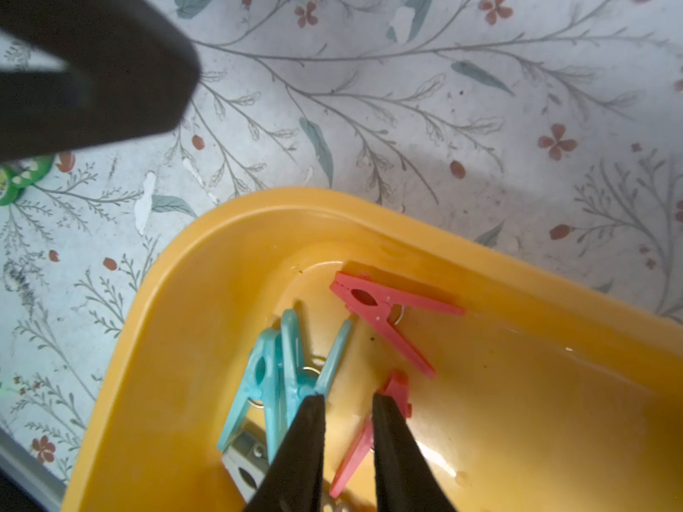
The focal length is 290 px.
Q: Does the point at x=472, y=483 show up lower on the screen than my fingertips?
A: Yes.
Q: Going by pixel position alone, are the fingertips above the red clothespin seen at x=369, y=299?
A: No.
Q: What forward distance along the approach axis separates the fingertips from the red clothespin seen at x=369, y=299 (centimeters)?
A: 3.8 centimeters more.
